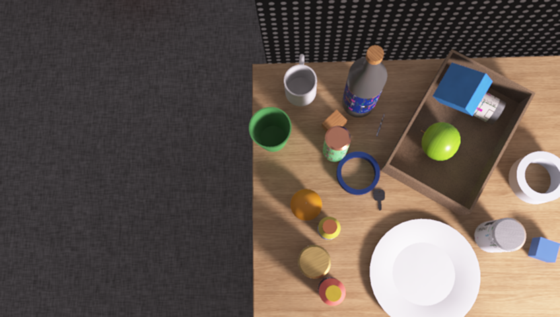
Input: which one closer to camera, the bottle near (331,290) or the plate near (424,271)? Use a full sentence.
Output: In the comparison between the bottle near (331,290) and the plate near (424,271), the closer to the camera is the bottle.
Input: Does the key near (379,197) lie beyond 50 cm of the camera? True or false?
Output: true
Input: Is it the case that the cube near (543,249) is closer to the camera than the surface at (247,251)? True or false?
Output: true
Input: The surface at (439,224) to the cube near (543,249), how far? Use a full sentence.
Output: The distance from the surface at (439,224) to the cube near (543,249) is 21.6 cm.
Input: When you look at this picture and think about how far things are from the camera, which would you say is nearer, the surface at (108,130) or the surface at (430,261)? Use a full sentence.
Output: Of the two, the surface at (108,130) and the surface at (430,261), the one nearest the camera is the surface at (430,261).
